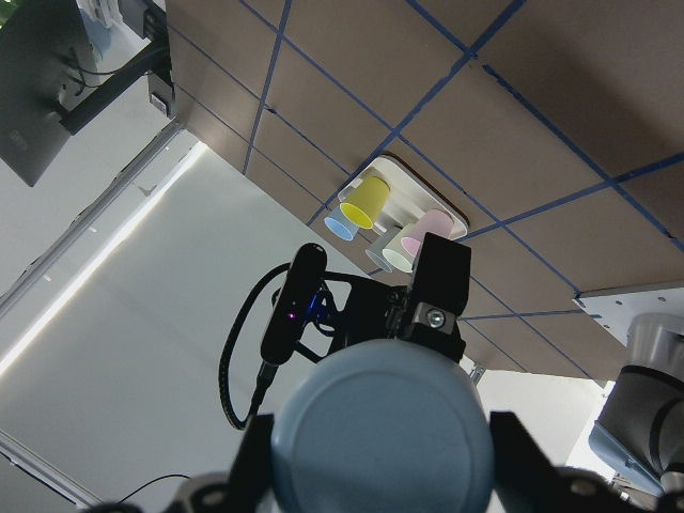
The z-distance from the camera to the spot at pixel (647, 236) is 66.2 cm.
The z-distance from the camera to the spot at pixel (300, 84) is 87.6 cm.
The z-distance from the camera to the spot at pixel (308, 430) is 12.4 cm.
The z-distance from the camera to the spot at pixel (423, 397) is 12.6 cm.
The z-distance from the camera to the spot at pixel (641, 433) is 67.7 cm.
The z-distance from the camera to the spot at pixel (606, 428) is 72.3 cm.
